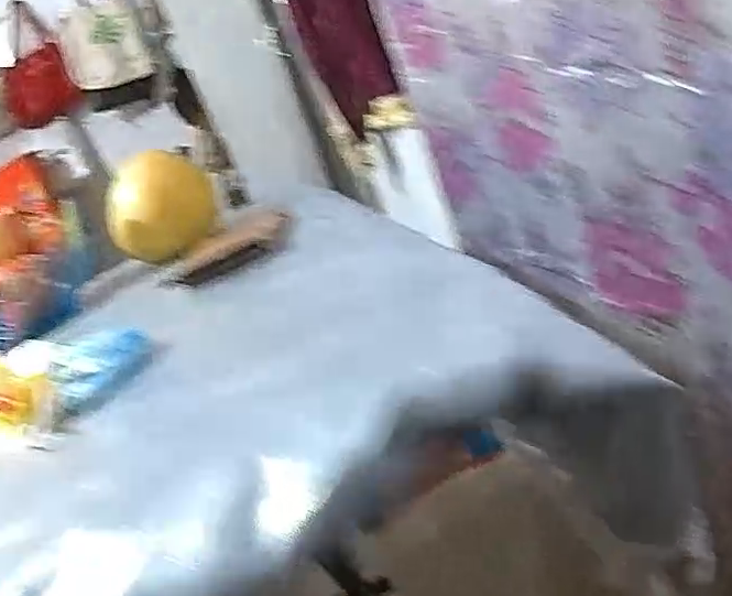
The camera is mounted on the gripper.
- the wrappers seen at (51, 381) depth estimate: 394 millimetres
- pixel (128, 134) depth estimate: 2555 millimetres
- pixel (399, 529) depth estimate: 1310 millimetres
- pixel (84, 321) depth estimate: 657 millimetres
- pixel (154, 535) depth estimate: 212 millimetres
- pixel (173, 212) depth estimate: 741 millimetres
